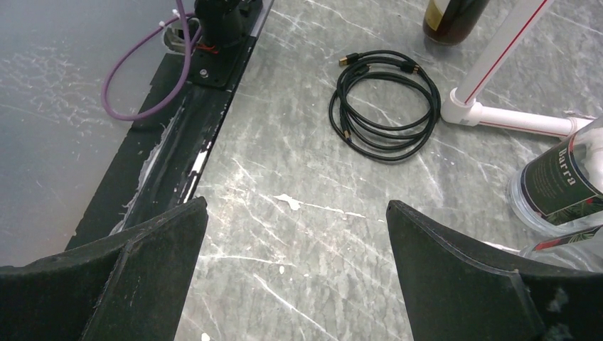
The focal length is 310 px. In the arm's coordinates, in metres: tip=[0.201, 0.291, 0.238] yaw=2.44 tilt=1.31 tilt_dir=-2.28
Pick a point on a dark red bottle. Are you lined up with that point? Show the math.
Dark red bottle: pixel (451, 14)
Spot straight below the gripper: (299, 270)
Error right in the image ≈ 0.207 m
Error up in the image ≈ 0.332 m
Image right, in the arm's axes = (cos(yaw), sin(yaw)) = (cos(2.44), sin(2.44)) = (-0.764, 0.645)
Image up, in the arm's axes = (-sin(yaw), cos(yaw)) = (-0.645, -0.764)
Move = error right × image right + error up × image up = 0.207 × (-0.764, 0.645) + 0.332 × (-0.645, -0.764) = (-0.372, -0.120) m
Target = tip + move = (0.201, 0.291) + (-0.372, -0.120) = (-0.171, 0.171) m
Distance to move = √((-0.372)² + (-0.120)²) = 0.391 m
Lined up (within 0.02 m)? 0.391 ≥ 0.02, so no
